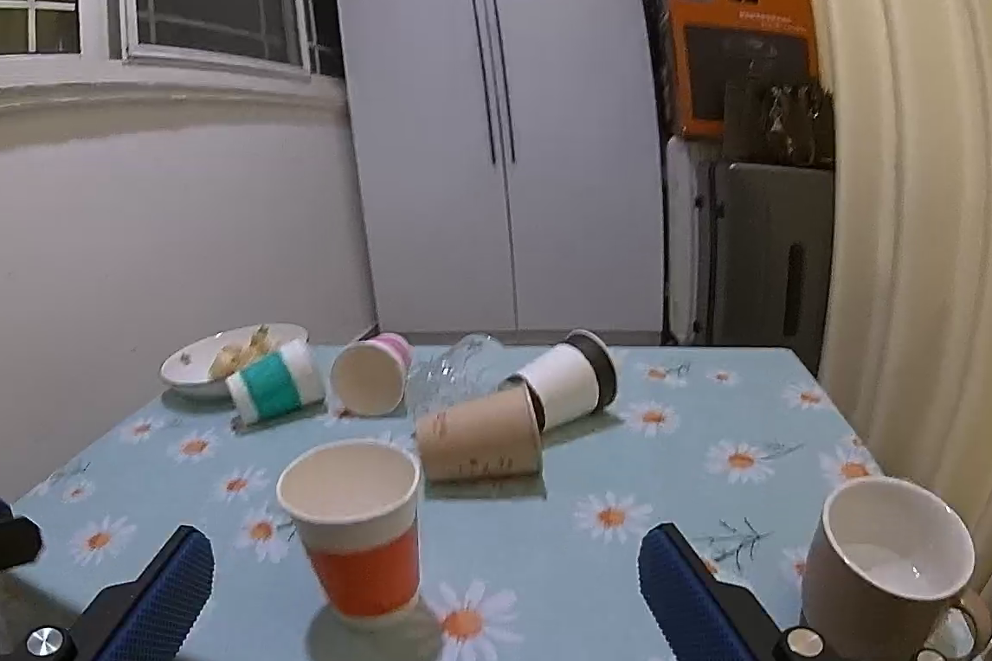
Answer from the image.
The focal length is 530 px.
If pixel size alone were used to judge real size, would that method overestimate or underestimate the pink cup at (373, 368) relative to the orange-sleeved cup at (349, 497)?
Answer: Underestimate.
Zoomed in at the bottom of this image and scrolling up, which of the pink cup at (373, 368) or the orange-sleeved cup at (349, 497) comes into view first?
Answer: The orange-sleeved cup.
